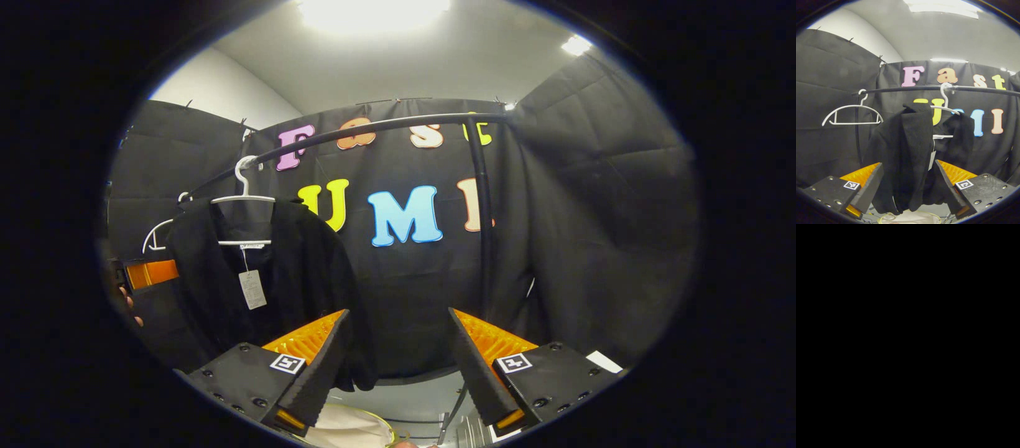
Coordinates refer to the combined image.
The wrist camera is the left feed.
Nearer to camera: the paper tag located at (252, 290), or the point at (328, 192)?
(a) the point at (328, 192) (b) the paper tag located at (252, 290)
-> b
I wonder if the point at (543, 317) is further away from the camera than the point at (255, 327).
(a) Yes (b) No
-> a
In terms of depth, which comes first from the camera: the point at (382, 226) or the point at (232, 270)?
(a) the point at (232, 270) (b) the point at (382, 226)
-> a
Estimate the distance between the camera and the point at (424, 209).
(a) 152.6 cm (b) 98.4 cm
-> b
